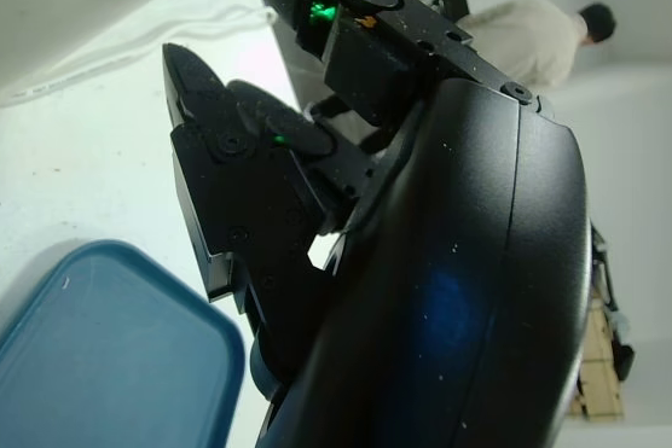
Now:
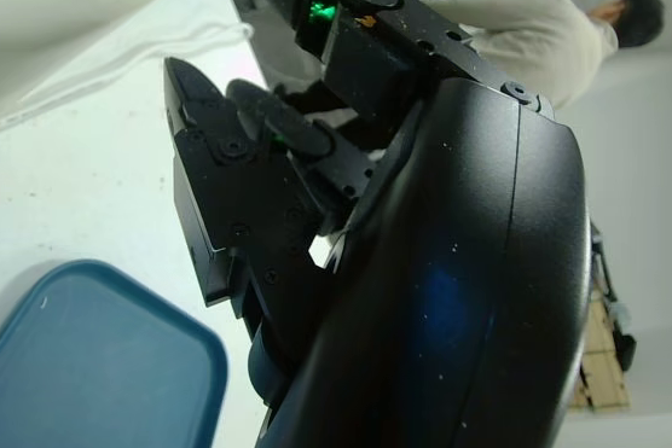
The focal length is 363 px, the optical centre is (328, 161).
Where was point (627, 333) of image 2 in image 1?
[626, 344]
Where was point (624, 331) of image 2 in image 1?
[623, 341]
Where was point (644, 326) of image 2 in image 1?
[644, 337]
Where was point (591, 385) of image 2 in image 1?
[587, 394]
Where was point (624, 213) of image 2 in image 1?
[630, 222]
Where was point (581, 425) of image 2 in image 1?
[576, 433]
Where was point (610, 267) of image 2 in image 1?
[613, 276]
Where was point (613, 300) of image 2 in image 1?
[614, 309]
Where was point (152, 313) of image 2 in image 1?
[173, 299]
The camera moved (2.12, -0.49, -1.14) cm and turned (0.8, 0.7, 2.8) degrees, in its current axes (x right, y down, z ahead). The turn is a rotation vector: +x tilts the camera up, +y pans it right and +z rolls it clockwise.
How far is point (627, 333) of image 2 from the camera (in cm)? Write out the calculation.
In image 1: (626, 344)
Lens distortion: small
Without the rotation = (626, 344) rotated by (-0.8, -0.7, -2.8) degrees = (629, 334)
Disparity in x = 629 - 627 = 2 px, too small to triangulate
Depth by eye: about 343.3 cm
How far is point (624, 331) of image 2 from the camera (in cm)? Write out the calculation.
In image 1: (623, 341)
Lens distortion: small
Without the rotation = (623, 341) rotated by (-0.8, -0.7, -2.8) degrees = (626, 331)
Disparity in x = 626 - 624 = 2 px, too small to triangulate
Depth by eye: about 342.3 cm
